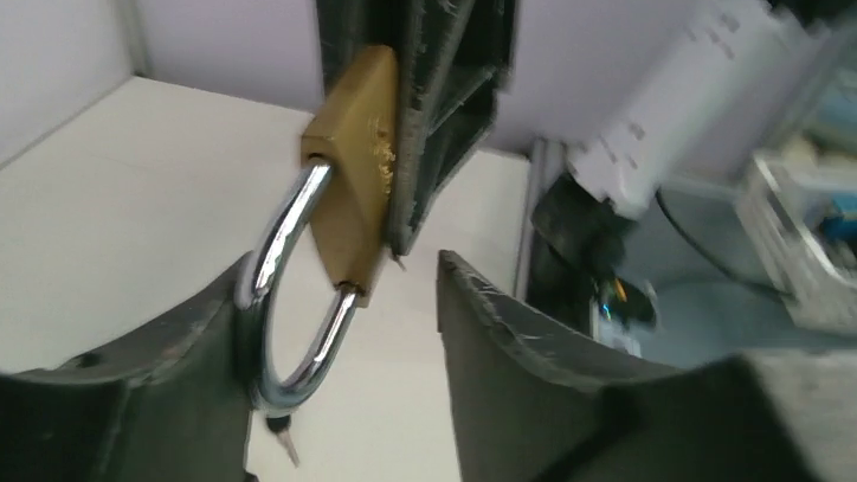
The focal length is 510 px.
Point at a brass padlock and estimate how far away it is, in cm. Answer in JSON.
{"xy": [346, 139], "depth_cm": 12.6}
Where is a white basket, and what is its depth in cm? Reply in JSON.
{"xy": [788, 188], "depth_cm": 59.4}
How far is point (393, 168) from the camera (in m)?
0.15
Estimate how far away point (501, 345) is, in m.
0.08
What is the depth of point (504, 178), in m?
0.73
